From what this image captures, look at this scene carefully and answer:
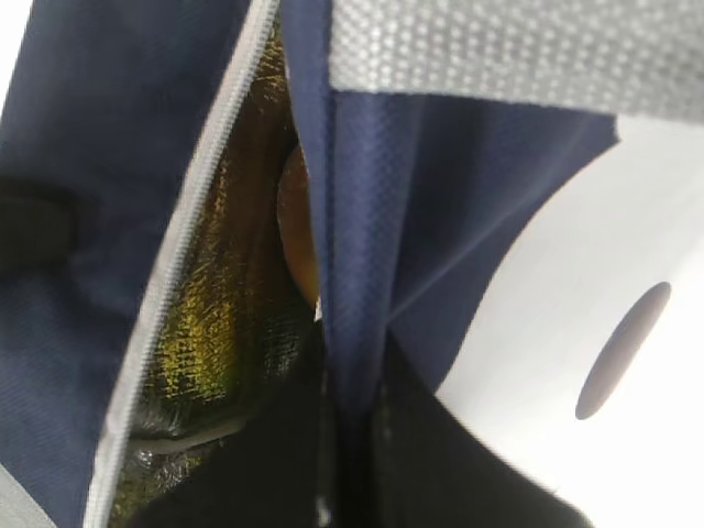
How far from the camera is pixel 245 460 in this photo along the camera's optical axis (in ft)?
0.226

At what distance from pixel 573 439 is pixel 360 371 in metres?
0.230

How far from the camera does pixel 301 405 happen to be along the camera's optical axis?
8.3cm

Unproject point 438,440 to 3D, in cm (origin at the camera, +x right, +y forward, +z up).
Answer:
(1.1, 7.3, -2.7)

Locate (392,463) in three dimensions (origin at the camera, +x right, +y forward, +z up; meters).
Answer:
(0.005, 0.068, -0.028)

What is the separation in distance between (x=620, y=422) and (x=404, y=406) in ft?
0.758

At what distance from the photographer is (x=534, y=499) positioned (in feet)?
0.195

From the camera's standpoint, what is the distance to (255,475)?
0.065 metres

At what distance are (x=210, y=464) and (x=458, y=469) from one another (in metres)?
0.031

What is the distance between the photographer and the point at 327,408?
82mm

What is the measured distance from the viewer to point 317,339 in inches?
4.05

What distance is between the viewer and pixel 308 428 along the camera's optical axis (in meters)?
0.077

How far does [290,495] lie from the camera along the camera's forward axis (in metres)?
0.061
